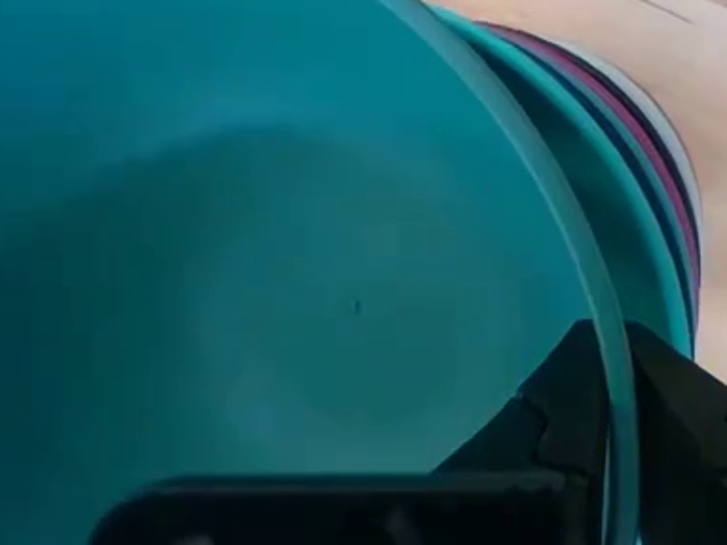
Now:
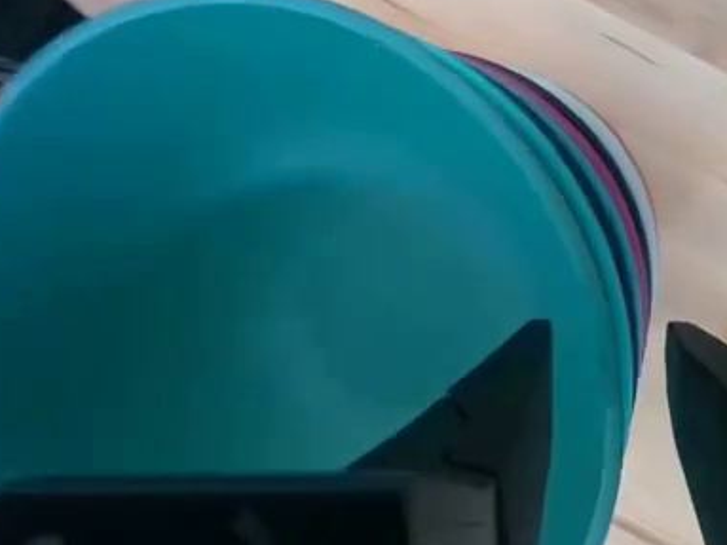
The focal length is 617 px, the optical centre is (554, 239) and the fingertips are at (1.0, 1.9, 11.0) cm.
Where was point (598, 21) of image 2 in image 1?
out of view
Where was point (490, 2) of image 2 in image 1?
out of view
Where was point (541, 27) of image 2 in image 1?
out of view
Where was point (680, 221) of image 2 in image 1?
[723, 184]
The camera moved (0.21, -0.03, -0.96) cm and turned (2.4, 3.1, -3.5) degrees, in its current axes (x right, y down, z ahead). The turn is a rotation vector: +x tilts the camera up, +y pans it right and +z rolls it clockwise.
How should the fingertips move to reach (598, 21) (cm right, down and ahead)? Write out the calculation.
In image 1: out of view, so can't triangulate
Depth by eye ≈ 30.2 cm
Right of the camera = (x - centre x) · depth / focal length = (598 - 554) · 30.2 / 617 = 2.2 cm
Down from the camera = (y - centre y) · depth / focal length = (21 - 239) · 30.2 / 617 = -10.7 cm
From the fingertips = (right, down, depth) - fingertips = (2.2, -10.7, 30.2) - (1.0, 1.9, 11.0) = (1.2, -12.6, 19.2) cm
Between the fingers? no
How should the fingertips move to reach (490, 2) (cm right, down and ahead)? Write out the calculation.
In image 1: out of view, so can't triangulate
Depth by eye ≈ 31.0 cm
Right of the camera = (x - centre x) · depth / focal length = (490 - 554) · 31.0 / 617 = -3.2 cm
Down from the camera = (y - centre y) · depth / focal length = (2 - 239) · 31.0 / 617 = -11.9 cm
From the fingertips = (right, down, depth) - fingertips = (-3.2, -11.9, 31.0) - (1.0, 1.9, 11.0) = (-4.2, -13.8, 20.0) cm
Between the fingers? no
